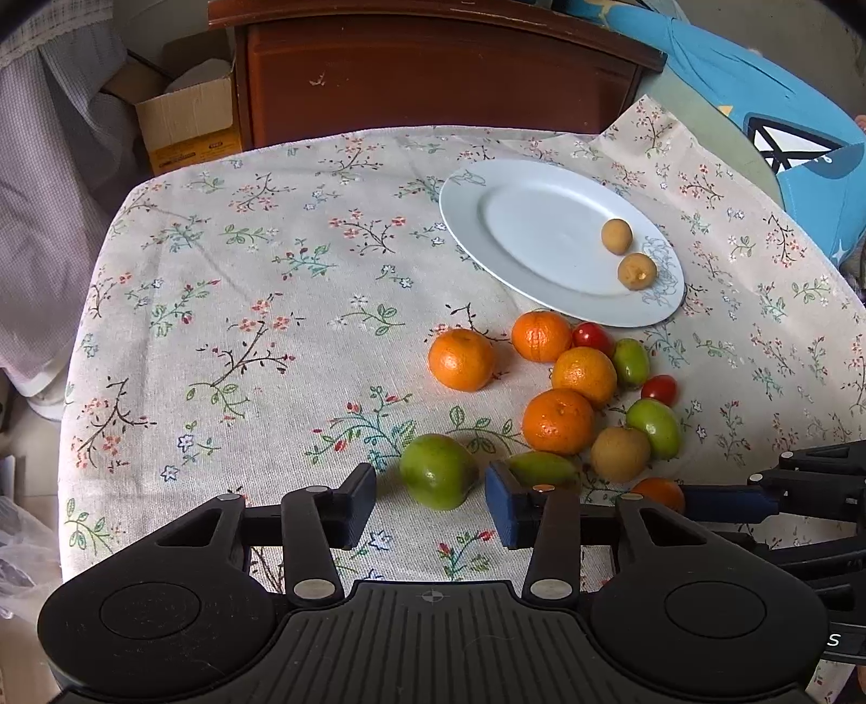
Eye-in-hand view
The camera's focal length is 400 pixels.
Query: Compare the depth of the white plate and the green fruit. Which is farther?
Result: the white plate
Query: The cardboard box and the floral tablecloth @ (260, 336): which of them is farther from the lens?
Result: the cardboard box
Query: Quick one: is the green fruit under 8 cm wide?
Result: yes
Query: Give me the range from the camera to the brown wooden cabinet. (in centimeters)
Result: 31.2 cm
